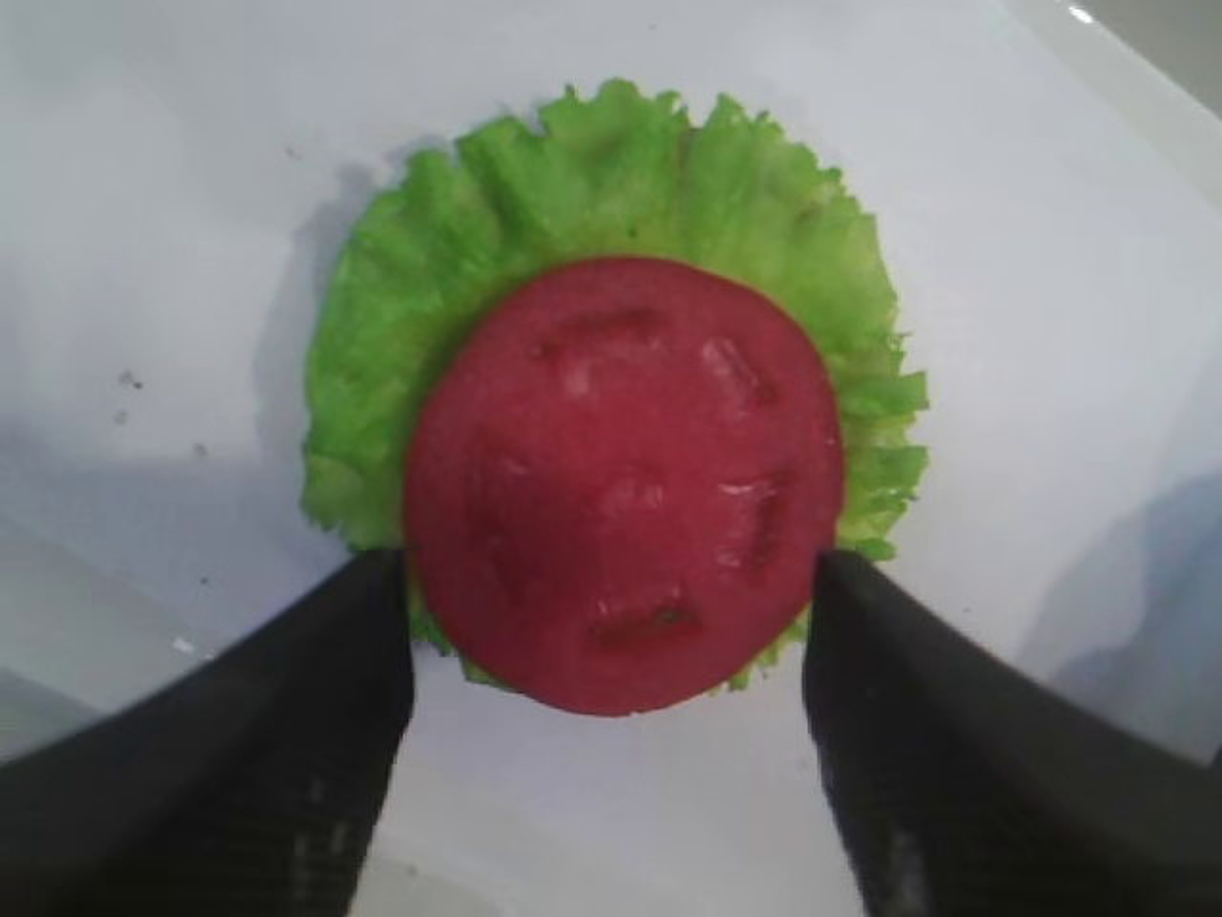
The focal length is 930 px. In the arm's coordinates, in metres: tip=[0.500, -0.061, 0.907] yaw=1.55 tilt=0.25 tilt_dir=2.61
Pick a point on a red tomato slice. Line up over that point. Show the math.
Red tomato slice: at (621, 488)
Where the gripper would land: (585, 543)
Offset right in the image ≈ 0.006 m
Offset up in the image ≈ 0.009 m
Image right, in the arm's axes = (cos(yaw), sin(yaw)) = (cos(1.55), sin(1.55)) = (0.021, 1.000)
Image up, in the arm's axes = (-sin(yaw), cos(yaw)) = (-1.000, 0.021)
Move = offset right * image right + offset up * image up = 0.006 * (0.021, 1.000) + 0.009 * (-1.000, 0.021) = (-0.009, 0.006) m
New position = tip + move = (0.500, -0.061) + (-0.009, 0.006) = (0.491, -0.055) m
Distance to move = sqrt((-0.009)^2 + 0.006^2) = 0.011 m
Lined up already (within 0.02 m)? 0.011 < 0.02, so yes
